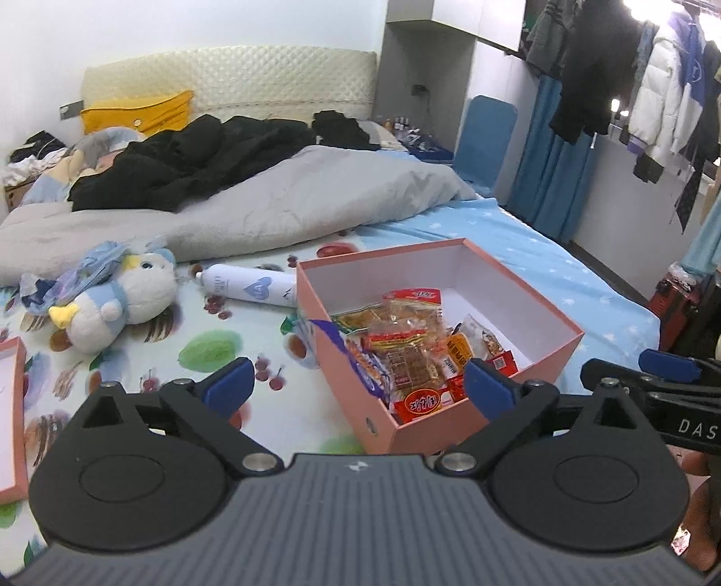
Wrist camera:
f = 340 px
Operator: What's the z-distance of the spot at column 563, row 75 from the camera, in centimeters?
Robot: Approx. 107.5cm.
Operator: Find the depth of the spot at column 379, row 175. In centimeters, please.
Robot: Approx. 89.2cm.
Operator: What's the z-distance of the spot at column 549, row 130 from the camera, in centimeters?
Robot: Approx. 201.8cm.
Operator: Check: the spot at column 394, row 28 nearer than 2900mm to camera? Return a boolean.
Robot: True
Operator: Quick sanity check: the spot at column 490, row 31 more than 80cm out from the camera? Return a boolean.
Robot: True
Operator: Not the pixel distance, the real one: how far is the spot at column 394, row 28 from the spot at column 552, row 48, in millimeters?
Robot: Approx. 1054mm.
